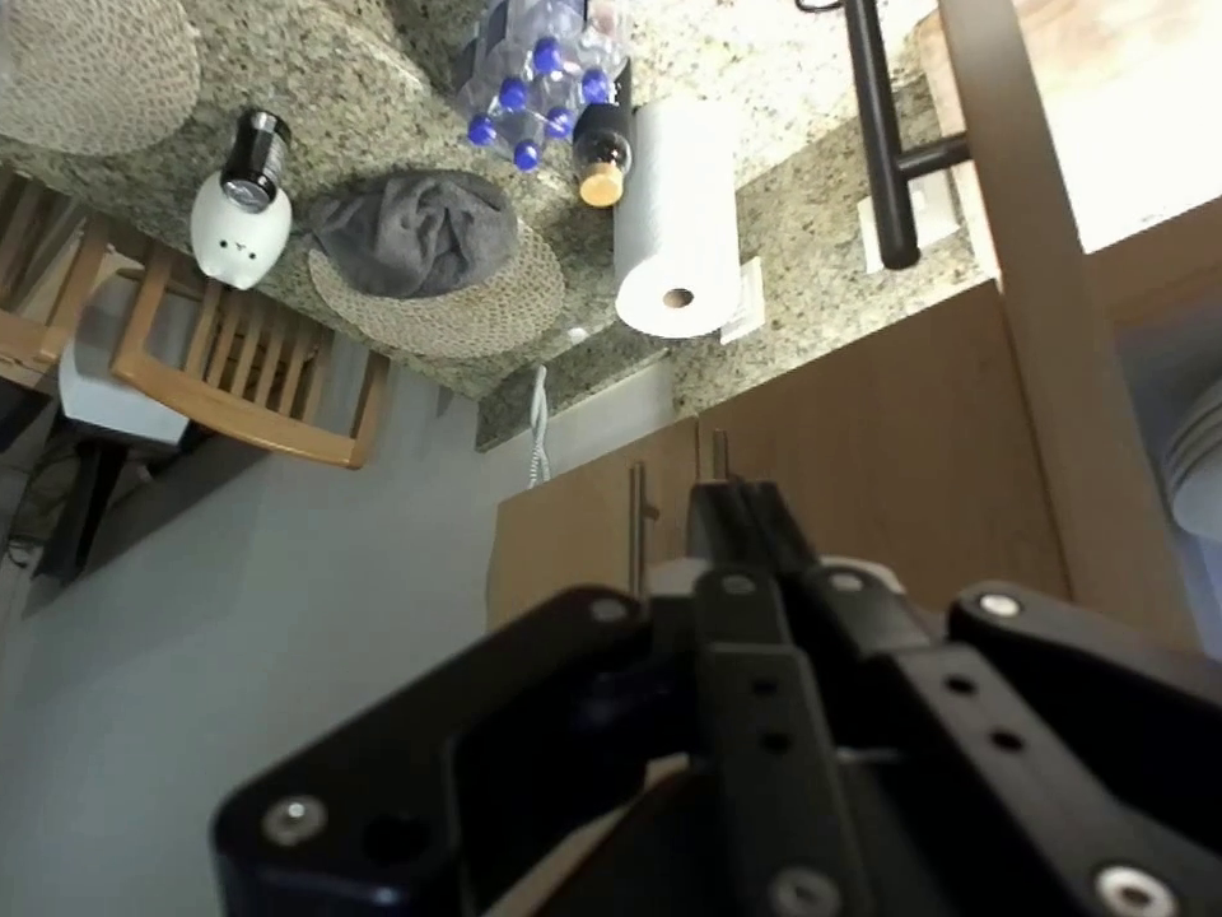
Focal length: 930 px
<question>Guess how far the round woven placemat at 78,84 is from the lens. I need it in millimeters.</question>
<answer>Depth: 1085 mm.</answer>
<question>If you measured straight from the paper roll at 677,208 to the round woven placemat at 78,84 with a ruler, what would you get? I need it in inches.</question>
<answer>The distance is about 28.1 in.</answer>
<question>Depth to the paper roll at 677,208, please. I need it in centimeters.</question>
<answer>113.6 cm or so.</answer>
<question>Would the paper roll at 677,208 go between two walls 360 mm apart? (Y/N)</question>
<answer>Y</answer>
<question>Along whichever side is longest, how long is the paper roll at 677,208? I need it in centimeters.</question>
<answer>Looks like 30.8 cm.</answer>
